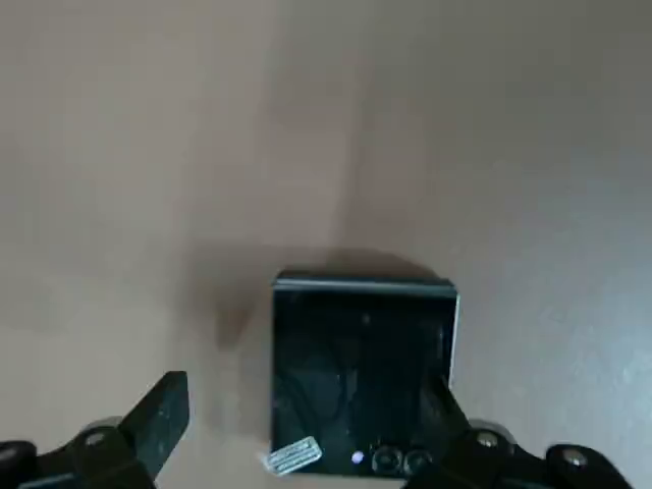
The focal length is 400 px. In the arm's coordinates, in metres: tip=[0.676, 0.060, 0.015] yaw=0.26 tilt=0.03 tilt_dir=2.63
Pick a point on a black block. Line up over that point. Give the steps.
Black block: pixel (350, 356)
Where the gripper would land: (306, 378)
Error right in the image ≈ 0.017 m
Error up in the image ≈ 0.011 m
Image right, in the arm's axes = (cos(yaw), sin(yaw)) = (cos(0.26), sin(0.26)) = (0.966, 0.257)
Image up, in the arm's axes = (-sin(yaw), cos(yaw)) = (-0.257, 0.966)
Move = error right · image right + error up · image up = 0.017 · (0.966, 0.257) + 0.011 · (-0.257, 0.966) = (0.014, 0.015) m
New position = tip + move = (0.676, 0.060) + (0.014, 0.015) = (0.690, 0.075) m
Length of the move = √(0.014² + 0.015²) = 0.021 m
Lined up before moving (within 0.02 m)? 0.021 ≥ 0.02, so no
